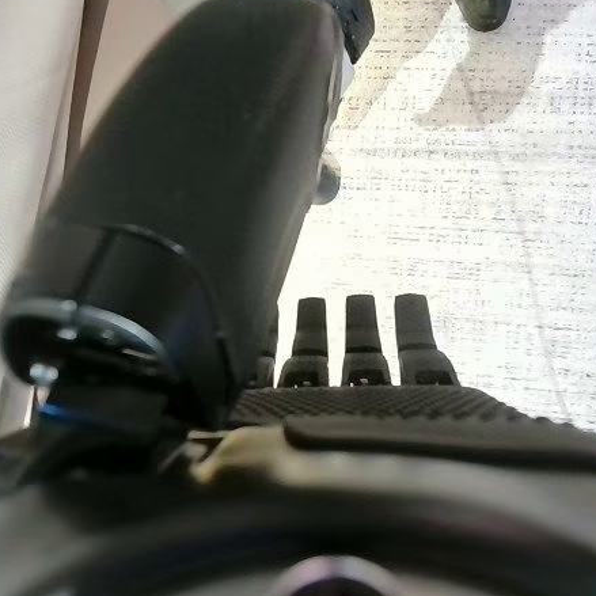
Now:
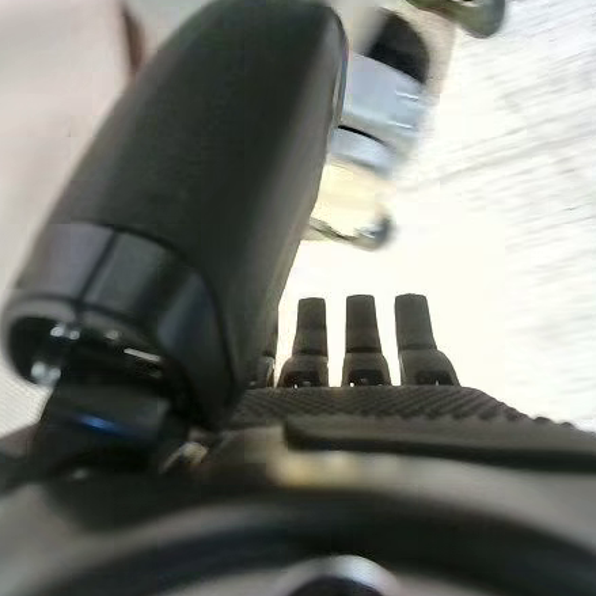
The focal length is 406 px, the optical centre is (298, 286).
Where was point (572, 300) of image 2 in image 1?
[499, 310]
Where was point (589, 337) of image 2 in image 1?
[504, 348]
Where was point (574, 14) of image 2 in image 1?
[591, 37]
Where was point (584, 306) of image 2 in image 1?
[509, 318]
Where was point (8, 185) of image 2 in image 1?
out of view
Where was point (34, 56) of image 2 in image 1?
out of view
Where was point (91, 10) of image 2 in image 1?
out of view
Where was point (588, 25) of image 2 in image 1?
out of view
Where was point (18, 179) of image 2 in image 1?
out of view
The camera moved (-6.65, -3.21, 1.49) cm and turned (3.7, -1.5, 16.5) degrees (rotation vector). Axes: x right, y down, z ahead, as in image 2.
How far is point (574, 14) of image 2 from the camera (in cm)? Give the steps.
In image 1: (591, 37)
Lens distortion: small
Without the rotation = (591, 37) rotated by (-3.7, 1.5, -16.5) degrees = (517, -4)
Shift in x = 517 - 574 = -57 px
Pixels from centre = 517 - 298 = 219 px
Depth = (focal length * move right - pixels from centre * move ahead) / shift = (406 * (-6.65) - 219 * 1.49) / (-57) = (-2699.9 - 326.31) / (-57) = -3026.21 / (-57) = 53.1 cm
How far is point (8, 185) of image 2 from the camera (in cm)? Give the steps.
In image 1: out of view, so can't triangulate
Depth ≈ 30.8 cm
